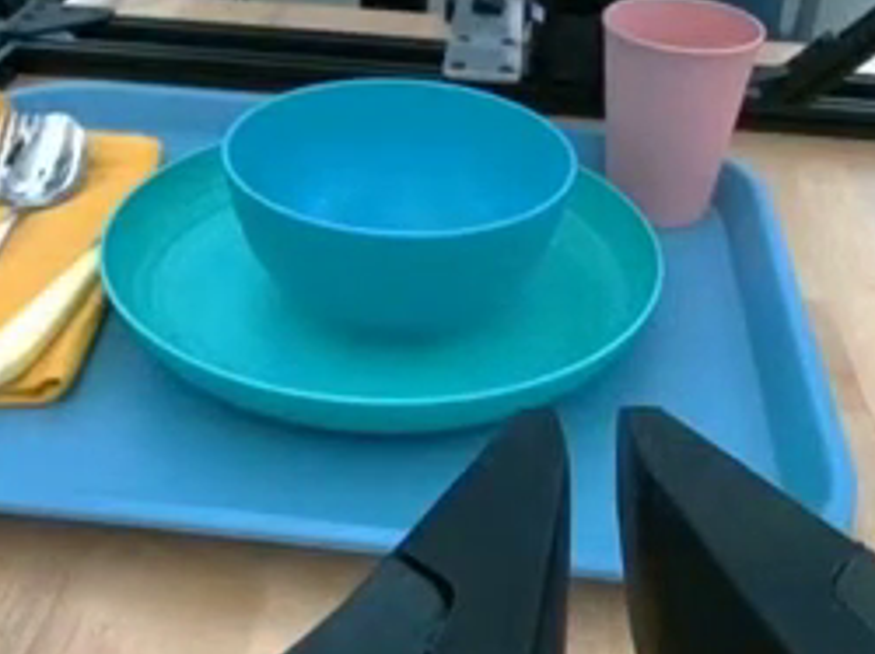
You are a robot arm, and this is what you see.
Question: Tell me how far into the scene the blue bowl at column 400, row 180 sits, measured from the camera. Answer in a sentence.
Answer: The blue bowl at column 400, row 180 sits about 530 millimeters away.

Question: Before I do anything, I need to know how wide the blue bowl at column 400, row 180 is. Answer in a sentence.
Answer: That'd be about 128 millimeters.

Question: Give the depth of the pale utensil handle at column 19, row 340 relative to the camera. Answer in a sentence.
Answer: It's 454 millimeters away.

